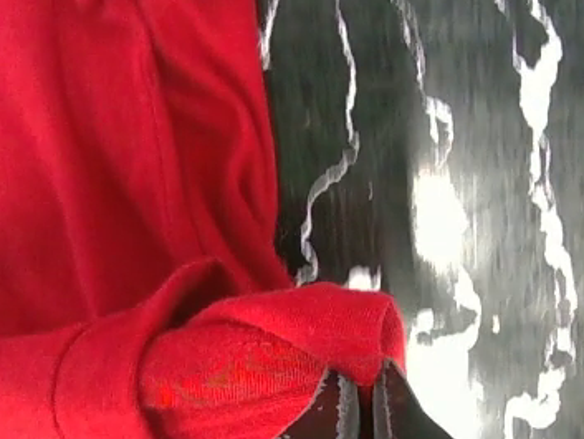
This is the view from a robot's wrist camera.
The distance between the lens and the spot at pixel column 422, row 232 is 246 mm.
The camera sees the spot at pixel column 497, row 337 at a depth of 249 mm.
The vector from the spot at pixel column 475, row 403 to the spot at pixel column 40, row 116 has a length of 195 mm.
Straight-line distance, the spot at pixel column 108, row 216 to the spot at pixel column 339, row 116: 90 mm.
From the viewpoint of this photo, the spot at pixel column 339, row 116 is 243 mm away.
